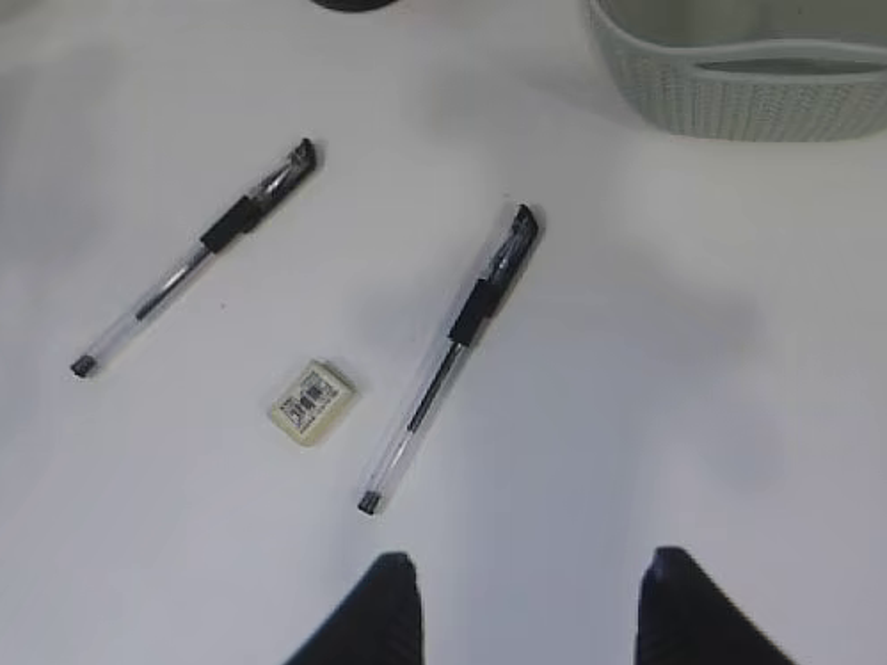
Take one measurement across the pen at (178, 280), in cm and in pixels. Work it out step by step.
Real span ≈ 14.9 cm
Edge pixels: (82, 376), (314, 148)
Apparent span = √((314 - 82)² + (376 - 148)²) = 325 px
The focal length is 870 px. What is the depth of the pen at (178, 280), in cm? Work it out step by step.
Distance from the camera = focal length · real span / apparent span = 870 · 14.9 / 325 = 39.9 cm
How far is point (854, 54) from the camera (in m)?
0.278
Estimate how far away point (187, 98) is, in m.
0.425
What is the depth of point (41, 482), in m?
0.399
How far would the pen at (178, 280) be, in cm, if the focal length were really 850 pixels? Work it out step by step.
Distance from the camera = focal length · real span / apparent span = 850 · 14.9 / 325 = 39.0 cm
